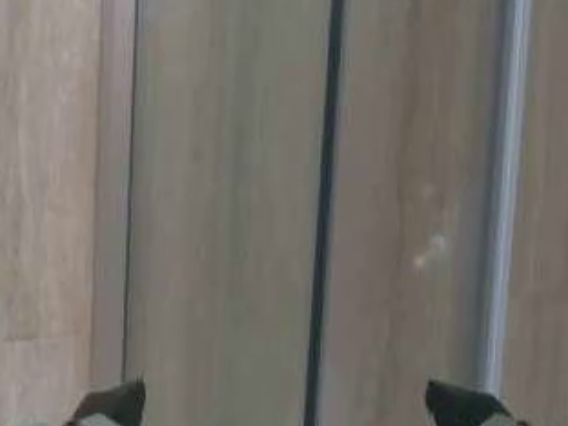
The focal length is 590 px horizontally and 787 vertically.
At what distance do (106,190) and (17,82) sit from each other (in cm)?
11.6

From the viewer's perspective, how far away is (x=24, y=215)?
0.585 metres

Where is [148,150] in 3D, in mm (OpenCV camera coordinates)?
(-141, -49, 604)

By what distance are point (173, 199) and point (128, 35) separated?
0.446 feet

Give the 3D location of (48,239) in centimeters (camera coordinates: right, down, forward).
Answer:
(-24.5, 2.0, 59.9)

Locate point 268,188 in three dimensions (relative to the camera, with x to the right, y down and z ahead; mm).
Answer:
(-19, -21, 652)

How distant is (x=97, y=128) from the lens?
60.3 cm

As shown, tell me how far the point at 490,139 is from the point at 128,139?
41.9cm

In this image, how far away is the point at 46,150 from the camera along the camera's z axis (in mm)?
588

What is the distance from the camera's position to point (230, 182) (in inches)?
25.14

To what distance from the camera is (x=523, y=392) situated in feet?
3.269

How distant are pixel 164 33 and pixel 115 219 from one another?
151 mm

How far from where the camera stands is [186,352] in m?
0.636

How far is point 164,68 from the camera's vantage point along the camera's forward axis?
1.983 ft

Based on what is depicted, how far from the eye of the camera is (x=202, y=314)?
2.096 feet

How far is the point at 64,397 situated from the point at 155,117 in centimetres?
24.8

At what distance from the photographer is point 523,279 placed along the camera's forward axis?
0.955 meters

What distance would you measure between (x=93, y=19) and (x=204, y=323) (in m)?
0.265
